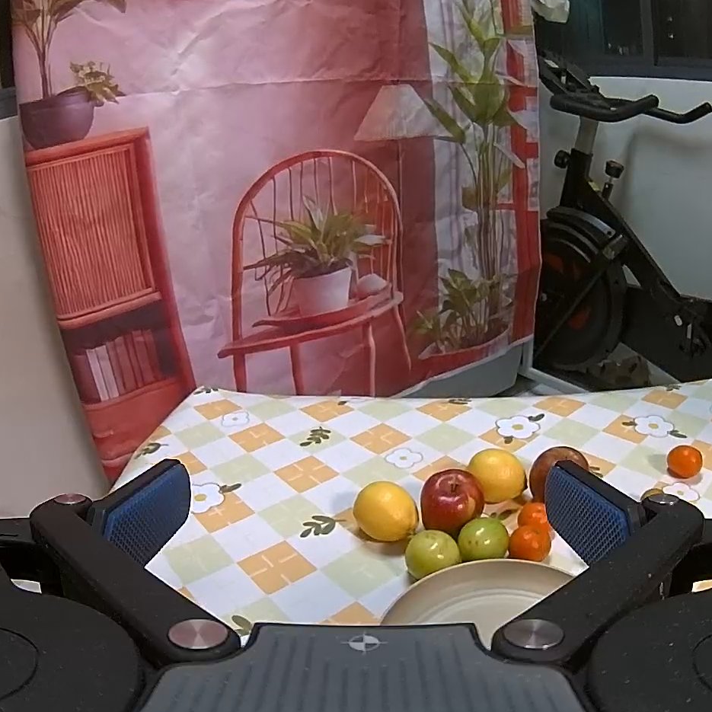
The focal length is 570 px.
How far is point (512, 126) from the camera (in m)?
1.391
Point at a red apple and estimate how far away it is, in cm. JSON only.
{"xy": [451, 499], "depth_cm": 49.9}
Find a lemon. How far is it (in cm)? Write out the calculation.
Position in the image: (383, 509)
Edge pixels: (371, 484), (399, 540)
Size in pixels = √((399 - 371)² + (540 - 484)²) = 63 px
True size ≈ 5.9 cm
Distance from the camera = focal length × true size / size in pixels = 570 × 5.9 / 63 = 53.4 cm
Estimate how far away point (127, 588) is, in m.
0.069
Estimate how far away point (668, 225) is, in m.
1.565
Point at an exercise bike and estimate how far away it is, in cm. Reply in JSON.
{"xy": [603, 293], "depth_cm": 153.6}
